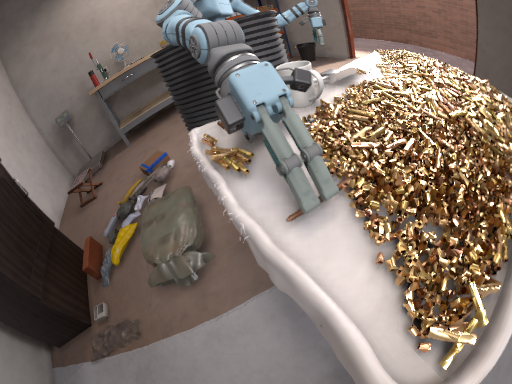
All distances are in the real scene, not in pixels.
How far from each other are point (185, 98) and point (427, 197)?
900mm

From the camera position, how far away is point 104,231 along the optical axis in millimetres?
1013

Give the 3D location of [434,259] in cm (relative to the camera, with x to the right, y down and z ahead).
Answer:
(16.3, 6.2, 13.1)

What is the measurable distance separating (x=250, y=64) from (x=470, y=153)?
33.5 cm

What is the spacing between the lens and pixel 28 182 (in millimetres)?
1106

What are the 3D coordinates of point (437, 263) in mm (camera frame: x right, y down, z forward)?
(175, 69, 135)

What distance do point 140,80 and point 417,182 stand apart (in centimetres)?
301.8

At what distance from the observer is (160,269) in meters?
0.661

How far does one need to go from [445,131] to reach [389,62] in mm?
553

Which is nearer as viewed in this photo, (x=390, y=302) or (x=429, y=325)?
(x=429, y=325)

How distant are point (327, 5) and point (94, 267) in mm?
3529

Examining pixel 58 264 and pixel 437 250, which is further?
pixel 58 264

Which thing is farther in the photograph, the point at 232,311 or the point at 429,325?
the point at 232,311

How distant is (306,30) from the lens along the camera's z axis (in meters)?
2.390

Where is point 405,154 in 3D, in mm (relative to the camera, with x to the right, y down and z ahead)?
(199, -50, 221)

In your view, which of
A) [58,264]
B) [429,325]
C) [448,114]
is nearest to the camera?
[429,325]

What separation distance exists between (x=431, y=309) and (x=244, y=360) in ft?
1.831

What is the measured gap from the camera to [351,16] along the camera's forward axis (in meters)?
3.394

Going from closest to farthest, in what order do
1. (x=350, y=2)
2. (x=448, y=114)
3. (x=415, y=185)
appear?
(x=415, y=185)
(x=448, y=114)
(x=350, y=2)

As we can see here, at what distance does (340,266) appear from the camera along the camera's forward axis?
182 millimetres

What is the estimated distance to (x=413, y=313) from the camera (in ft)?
0.387

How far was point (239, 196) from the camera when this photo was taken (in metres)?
0.289

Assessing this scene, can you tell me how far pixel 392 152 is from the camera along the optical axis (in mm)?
223
